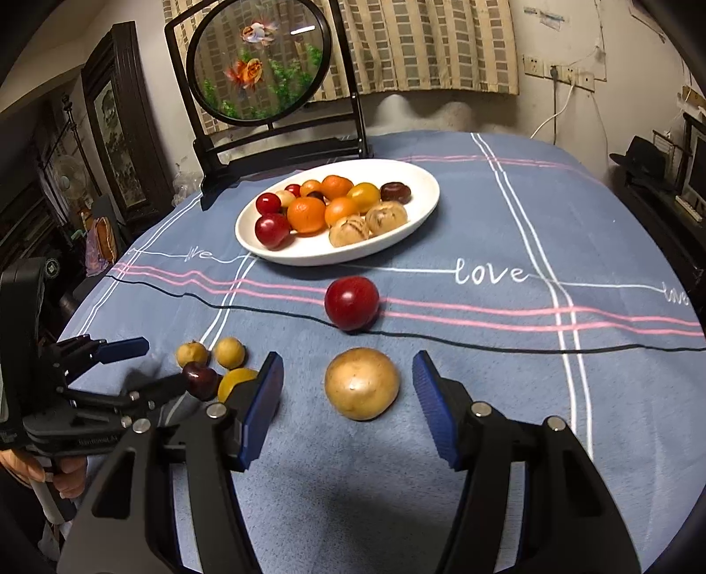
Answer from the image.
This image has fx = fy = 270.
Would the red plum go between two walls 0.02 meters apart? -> no
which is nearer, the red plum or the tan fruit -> tan fruit
